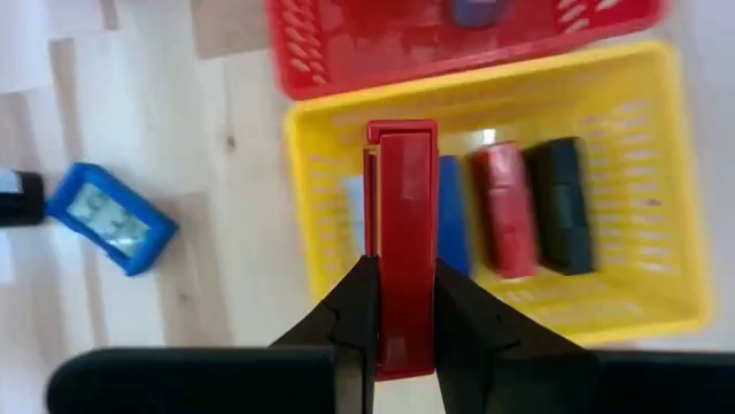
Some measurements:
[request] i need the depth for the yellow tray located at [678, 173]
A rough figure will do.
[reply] roughly 14 cm
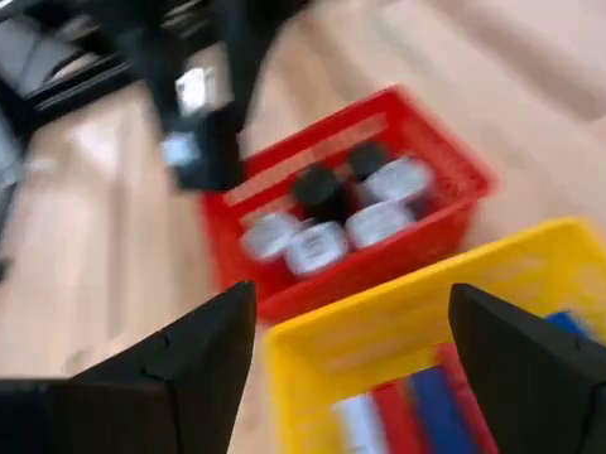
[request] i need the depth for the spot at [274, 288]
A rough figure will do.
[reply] roughly 27 cm
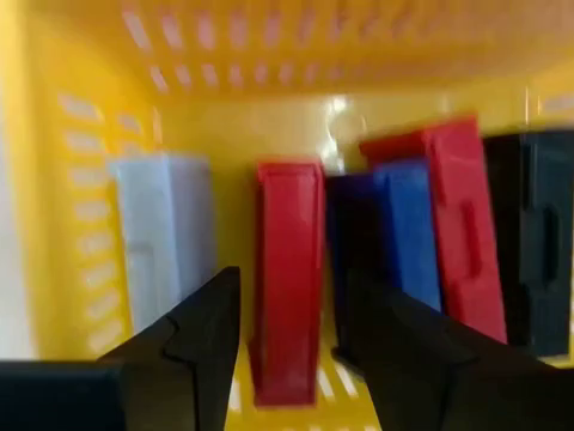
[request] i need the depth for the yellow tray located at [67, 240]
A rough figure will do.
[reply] roughly 7 cm
